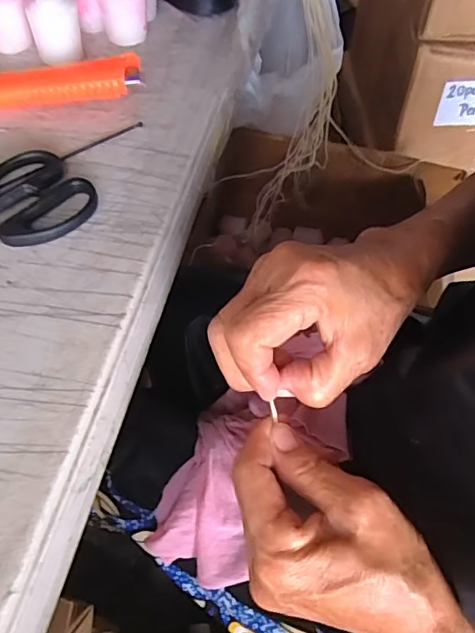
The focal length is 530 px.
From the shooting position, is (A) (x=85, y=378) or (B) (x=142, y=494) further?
(B) (x=142, y=494)

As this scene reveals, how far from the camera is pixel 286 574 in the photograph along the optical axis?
21.3cm

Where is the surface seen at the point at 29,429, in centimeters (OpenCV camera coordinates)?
(-9.7, 5.4, 23.8)

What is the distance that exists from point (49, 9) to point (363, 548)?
419 millimetres

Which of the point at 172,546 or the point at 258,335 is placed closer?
the point at 258,335

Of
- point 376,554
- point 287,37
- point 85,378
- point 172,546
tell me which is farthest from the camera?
point 287,37

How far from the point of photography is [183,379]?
46.7cm

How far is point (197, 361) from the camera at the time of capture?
47.9 cm

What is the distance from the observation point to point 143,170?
1.154 ft

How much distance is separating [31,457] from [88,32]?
382 millimetres

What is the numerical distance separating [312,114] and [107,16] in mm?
336

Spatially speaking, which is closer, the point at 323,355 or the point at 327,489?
the point at 327,489

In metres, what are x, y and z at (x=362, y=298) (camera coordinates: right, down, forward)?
(0.058, -0.007, 0.249)

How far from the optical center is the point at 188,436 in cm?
39.7

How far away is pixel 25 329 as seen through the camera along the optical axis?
27.2 centimetres

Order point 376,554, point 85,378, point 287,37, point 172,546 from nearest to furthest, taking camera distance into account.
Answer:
point 376,554 < point 85,378 < point 172,546 < point 287,37

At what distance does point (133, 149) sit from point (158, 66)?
0.109 m

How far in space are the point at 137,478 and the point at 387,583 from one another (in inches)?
7.99

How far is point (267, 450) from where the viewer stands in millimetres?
248

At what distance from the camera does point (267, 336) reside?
236 millimetres

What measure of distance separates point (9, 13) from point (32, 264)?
248 mm

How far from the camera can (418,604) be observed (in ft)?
0.689

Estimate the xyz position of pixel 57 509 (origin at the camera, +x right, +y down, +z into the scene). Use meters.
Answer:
(-0.080, 0.086, 0.224)
